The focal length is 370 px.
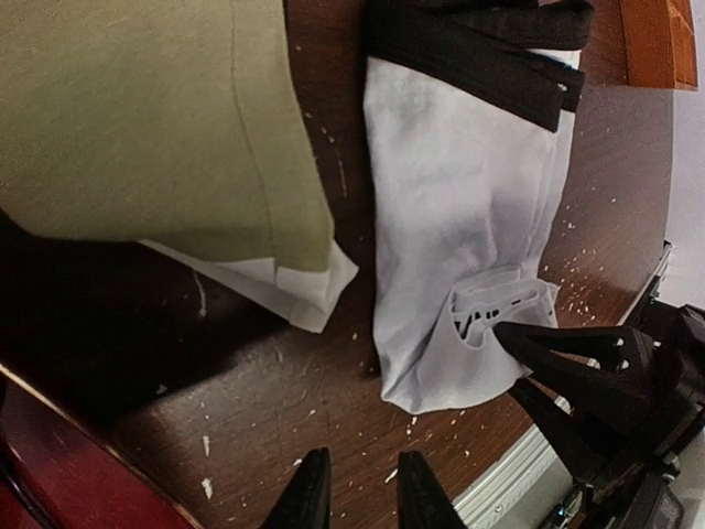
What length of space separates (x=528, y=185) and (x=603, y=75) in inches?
7.42

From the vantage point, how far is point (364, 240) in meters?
0.132

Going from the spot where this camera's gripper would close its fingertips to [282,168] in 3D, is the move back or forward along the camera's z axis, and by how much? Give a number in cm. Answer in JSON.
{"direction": "back", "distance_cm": 2.0}

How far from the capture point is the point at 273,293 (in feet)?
0.357

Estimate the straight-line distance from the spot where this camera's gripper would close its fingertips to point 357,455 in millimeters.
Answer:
78

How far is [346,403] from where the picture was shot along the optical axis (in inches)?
5.88

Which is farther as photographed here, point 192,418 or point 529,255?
point 529,255

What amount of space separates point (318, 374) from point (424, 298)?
0.164 ft

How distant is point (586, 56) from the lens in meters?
0.201

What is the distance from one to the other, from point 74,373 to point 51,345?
0.011 metres

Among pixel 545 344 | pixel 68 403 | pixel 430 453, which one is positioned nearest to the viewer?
pixel 68 403

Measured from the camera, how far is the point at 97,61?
4.6cm

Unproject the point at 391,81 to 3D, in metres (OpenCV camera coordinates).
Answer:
(0.009, -0.064, 0.111)

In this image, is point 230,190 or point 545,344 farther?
point 545,344

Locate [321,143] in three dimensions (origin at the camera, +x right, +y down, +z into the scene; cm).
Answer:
(-1.3, -4.2, 11.2)

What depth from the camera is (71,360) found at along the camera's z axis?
82 mm

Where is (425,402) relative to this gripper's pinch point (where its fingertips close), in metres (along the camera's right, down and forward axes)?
(0.024, -0.001, 0.049)

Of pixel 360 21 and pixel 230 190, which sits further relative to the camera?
pixel 360 21

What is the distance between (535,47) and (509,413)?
0.243m

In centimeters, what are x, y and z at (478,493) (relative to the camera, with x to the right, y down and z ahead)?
(9.9, 18.7, 27.0)

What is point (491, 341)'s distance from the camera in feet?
0.498

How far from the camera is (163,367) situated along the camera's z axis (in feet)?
0.329

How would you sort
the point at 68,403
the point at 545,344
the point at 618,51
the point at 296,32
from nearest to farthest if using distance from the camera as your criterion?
the point at 68,403 < the point at 296,32 < the point at 545,344 < the point at 618,51

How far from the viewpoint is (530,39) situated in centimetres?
11.2

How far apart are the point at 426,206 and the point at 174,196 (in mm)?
88

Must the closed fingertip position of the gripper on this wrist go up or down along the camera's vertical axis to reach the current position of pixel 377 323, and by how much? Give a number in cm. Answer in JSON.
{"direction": "up", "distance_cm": 3.4}
